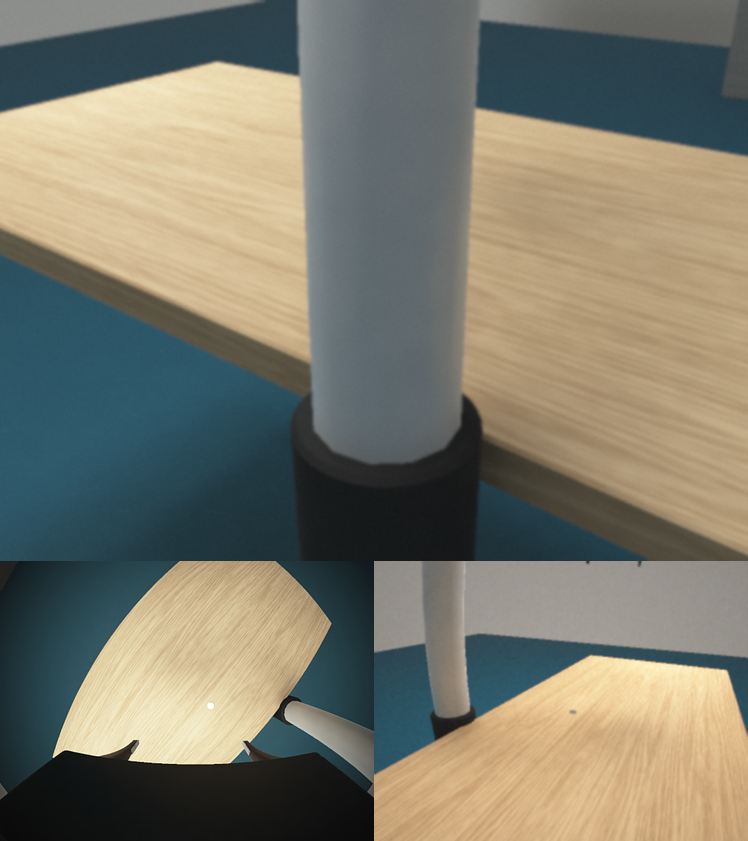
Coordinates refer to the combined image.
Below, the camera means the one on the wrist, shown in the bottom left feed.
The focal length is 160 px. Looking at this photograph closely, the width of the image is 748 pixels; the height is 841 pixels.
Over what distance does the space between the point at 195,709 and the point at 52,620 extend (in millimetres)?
1585

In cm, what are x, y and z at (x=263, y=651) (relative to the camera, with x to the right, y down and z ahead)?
(21.5, -14.0, 40.5)

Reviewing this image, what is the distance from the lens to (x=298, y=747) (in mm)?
1205

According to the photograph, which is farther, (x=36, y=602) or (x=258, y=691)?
(x=36, y=602)

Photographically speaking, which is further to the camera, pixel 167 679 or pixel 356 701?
pixel 356 701

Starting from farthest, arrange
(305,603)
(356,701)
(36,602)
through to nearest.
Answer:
(356,701) > (36,602) > (305,603)

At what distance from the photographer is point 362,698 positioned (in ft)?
3.64

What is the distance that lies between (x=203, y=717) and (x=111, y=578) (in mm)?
1314

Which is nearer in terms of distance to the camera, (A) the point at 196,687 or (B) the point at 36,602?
(A) the point at 196,687

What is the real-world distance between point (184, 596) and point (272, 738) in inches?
48.25

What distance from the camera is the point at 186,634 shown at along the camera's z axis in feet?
1.31

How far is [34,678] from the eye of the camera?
1092mm

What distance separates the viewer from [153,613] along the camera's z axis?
0.39 meters

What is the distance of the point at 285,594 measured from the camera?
36.6 centimetres

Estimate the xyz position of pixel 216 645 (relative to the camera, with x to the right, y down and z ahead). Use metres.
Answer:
(0.077, -0.147, 0.405)

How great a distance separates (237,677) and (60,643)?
145.0cm

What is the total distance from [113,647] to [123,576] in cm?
102.9

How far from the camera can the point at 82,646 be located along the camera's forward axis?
1.05 meters

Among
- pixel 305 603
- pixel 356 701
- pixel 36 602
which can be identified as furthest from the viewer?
pixel 356 701

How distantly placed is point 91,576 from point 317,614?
1596 millimetres

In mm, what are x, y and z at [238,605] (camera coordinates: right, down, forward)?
(143, -266, 381)

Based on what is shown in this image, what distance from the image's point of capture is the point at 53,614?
0.98 meters

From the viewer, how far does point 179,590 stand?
37.4cm
